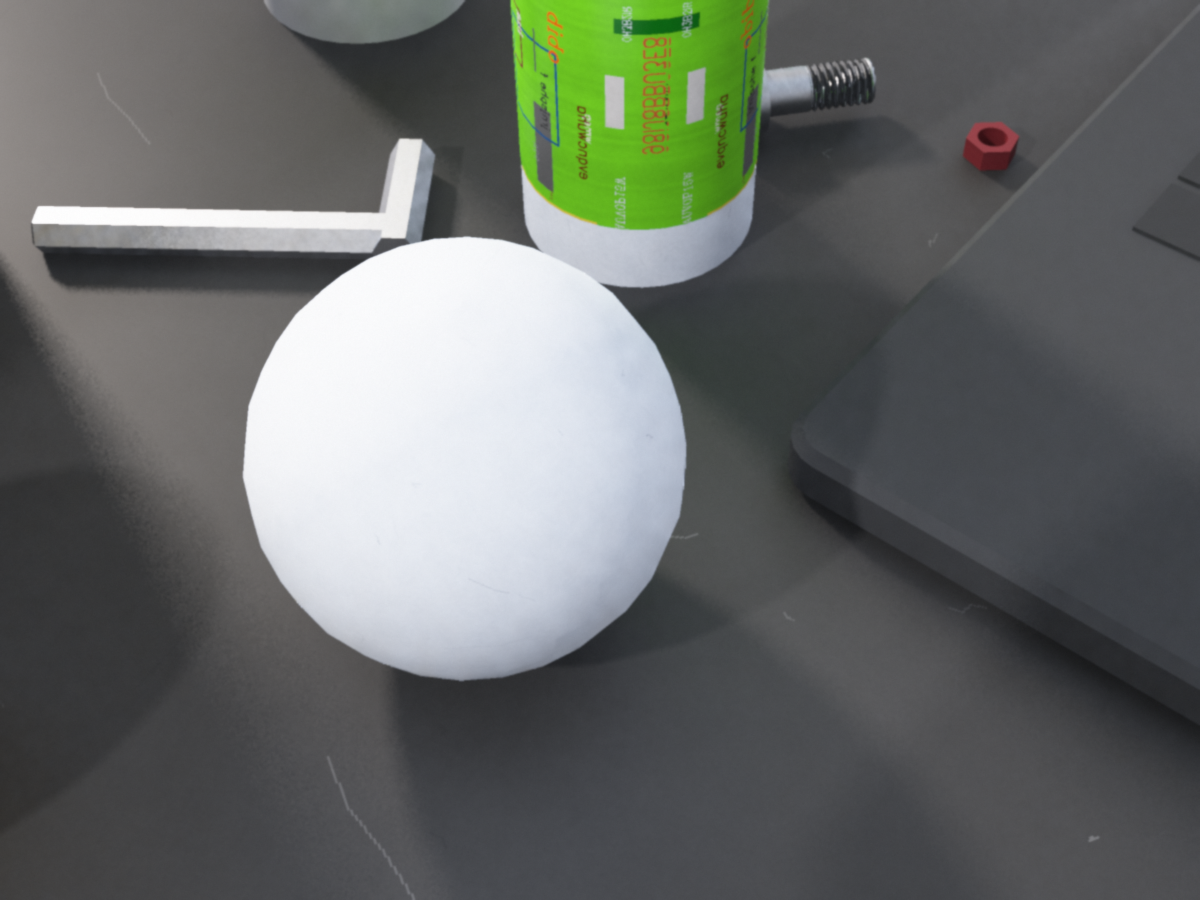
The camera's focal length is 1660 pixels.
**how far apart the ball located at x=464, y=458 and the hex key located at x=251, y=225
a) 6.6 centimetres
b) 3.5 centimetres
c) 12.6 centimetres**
c

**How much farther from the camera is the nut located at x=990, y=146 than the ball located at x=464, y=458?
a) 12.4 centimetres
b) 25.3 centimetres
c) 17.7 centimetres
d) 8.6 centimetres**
a

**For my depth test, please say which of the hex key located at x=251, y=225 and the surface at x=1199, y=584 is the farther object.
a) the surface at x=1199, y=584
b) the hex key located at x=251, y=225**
b

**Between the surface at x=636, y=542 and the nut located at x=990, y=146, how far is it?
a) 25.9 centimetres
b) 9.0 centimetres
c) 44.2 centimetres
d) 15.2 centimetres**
d

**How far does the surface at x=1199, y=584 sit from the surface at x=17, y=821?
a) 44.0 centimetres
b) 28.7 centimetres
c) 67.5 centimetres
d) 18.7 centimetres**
d

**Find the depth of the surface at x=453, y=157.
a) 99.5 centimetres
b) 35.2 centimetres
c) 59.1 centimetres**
b

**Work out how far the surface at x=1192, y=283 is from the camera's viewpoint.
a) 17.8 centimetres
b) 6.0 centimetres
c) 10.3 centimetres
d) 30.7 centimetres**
d

